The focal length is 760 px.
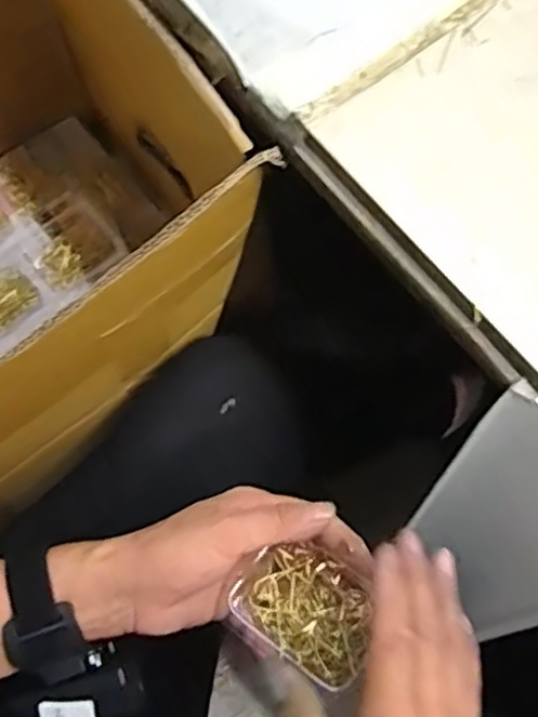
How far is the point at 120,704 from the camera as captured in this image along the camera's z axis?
1.349 ft

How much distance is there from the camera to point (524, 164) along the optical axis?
1.398 feet

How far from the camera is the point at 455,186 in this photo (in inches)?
16.70

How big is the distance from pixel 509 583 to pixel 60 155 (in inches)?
24.26

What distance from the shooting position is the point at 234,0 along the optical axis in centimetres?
46.7

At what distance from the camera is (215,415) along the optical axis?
1.795ft

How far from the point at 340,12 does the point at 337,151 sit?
9.0cm

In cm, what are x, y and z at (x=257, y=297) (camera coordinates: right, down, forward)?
(-1.0, -5.3, 68.6)

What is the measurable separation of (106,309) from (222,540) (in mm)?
155

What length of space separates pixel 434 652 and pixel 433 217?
228mm

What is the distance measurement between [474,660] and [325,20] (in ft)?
1.214

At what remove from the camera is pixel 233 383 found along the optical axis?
56.7cm

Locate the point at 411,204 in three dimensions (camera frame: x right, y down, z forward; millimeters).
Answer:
(79, -84, 422)

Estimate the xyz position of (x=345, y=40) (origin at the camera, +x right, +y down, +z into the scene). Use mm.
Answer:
(46, -186, 457)

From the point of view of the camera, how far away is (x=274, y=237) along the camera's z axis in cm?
66.9

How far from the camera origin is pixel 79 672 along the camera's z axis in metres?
0.400

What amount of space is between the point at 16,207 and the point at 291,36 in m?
0.420

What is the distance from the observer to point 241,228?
504 mm
